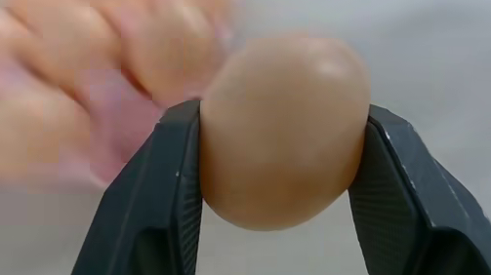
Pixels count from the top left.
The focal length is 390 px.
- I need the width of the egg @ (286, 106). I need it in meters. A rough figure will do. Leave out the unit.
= 0.03
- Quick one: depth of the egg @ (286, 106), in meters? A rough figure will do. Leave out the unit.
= 0.08
